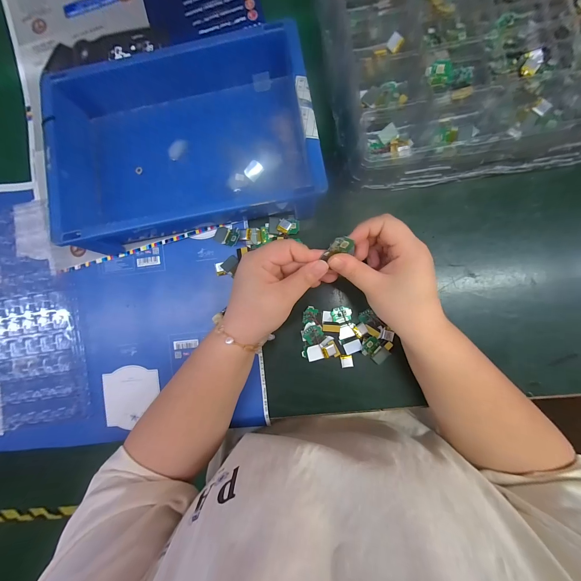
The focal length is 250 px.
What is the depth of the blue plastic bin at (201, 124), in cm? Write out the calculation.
Endpoints: (46, 170), (313, 112)
True size ≈ 33.6 cm
Apparent size = √((313 - 46)² + (170 - 112)²) = 273 px
Depth = focal length × true size / apparent size = 250 × 33.6 / 273 = 30.8 cm
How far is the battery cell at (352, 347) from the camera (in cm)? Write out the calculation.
Endpoints: (343, 349), (361, 343)
True size ≈ 2.4 cm
Apparent size = √((361 - 343)² + (349 - 343)²) = 19 px
Depth = focal length × true size / apparent size = 250 × 2.4 / 19 = 31.6 cm
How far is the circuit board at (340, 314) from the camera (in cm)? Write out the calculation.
Endpoints: (330, 314), (352, 314)
True size ≈ 2.7 cm
Apparent size = 352 - 330 = 22 px
Depth = focal length × true size / apparent size = 250 × 2.7 / 22 = 30.7 cm
